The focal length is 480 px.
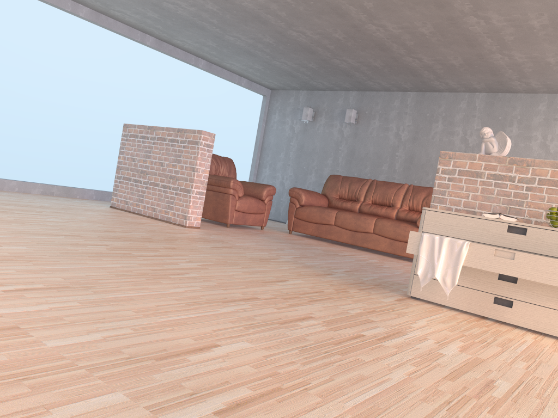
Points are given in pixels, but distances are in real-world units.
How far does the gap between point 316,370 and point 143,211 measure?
14.6 ft

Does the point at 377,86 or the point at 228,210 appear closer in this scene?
the point at 228,210

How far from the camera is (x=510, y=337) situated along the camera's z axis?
2.54 meters

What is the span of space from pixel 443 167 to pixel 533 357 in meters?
1.70

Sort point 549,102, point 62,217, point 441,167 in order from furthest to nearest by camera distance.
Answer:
point 549,102
point 62,217
point 441,167

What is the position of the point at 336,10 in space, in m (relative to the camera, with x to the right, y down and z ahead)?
(0.58, -2.02, 4.91)

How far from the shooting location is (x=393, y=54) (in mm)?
5965

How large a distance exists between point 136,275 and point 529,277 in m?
2.08

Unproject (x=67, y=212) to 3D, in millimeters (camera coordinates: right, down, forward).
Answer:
(-2054, 34, 4700)

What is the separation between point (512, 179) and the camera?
330 cm

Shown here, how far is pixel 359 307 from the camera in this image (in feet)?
8.62

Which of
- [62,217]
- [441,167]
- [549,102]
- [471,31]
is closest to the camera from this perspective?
[441,167]

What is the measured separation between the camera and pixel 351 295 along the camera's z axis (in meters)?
2.95

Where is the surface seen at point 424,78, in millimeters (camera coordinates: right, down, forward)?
(2032, -1833, 6760)

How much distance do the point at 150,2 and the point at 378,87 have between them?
3.77 m

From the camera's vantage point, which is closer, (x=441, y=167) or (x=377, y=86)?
(x=441, y=167)

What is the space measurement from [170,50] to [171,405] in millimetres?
6977

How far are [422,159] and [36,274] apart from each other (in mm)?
6326

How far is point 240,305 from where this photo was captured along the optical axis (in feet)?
7.32

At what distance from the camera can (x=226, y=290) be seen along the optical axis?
248 centimetres

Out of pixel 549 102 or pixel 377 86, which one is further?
pixel 377 86

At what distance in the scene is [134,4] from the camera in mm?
5798

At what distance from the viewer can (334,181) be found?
7203mm
